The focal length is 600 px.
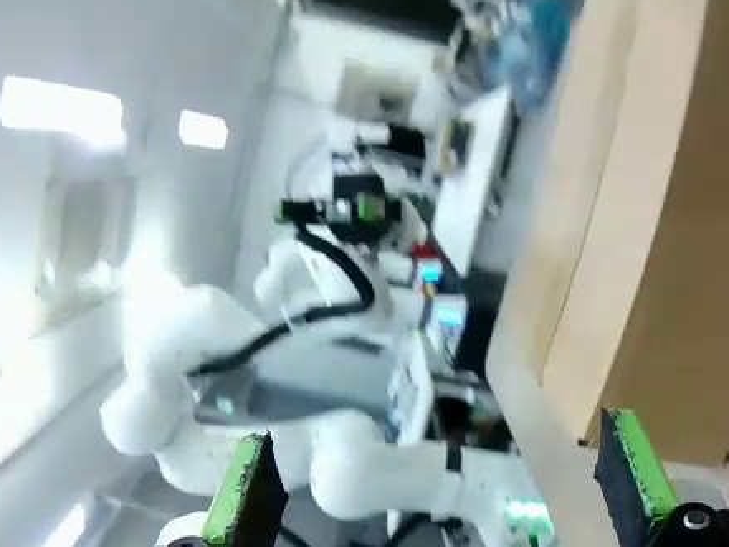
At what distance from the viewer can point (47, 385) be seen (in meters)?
2.506

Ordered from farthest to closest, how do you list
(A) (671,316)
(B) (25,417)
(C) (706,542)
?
(B) (25,417), (A) (671,316), (C) (706,542)

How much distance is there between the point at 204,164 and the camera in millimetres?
4095

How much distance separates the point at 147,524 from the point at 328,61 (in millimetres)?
4009

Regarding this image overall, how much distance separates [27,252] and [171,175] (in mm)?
1477

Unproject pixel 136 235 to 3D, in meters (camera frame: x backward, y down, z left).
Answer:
(-3.234, -0.220, 1.288)

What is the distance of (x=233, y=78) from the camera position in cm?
426.2

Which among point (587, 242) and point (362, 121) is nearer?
point (587, 242)

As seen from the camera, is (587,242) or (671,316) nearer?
(671,316)

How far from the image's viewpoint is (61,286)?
2.515m

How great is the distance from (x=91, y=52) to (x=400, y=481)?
2286 mm

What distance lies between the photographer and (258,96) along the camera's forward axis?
503.5cm

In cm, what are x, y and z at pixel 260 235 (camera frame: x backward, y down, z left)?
(-556.7, -35.7, 97.4)

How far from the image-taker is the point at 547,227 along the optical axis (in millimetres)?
501

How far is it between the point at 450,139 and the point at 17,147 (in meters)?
1.603

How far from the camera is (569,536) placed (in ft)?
1.696

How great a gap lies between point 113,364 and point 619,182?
3.322 m

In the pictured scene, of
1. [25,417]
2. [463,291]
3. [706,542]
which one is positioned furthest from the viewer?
[25,417]

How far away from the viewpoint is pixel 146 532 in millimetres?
3252

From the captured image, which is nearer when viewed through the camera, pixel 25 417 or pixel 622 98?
pixel 622 98

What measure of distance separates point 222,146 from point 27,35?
8.545 ft

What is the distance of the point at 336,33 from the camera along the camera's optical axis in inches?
200.72

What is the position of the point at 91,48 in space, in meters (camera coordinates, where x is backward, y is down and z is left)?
(-2.283, -0.963, 1.179)
